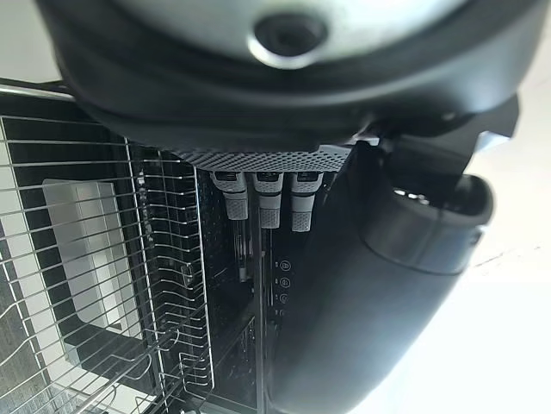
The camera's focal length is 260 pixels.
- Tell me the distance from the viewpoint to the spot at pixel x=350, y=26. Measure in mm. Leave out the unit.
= 41
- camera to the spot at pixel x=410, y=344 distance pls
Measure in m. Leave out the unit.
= 0.071
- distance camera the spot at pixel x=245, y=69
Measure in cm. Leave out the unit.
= 4.7
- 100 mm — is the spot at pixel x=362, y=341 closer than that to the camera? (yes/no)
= yes
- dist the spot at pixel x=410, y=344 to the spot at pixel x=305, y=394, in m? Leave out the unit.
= 0.040
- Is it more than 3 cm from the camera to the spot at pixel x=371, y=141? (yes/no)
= yes
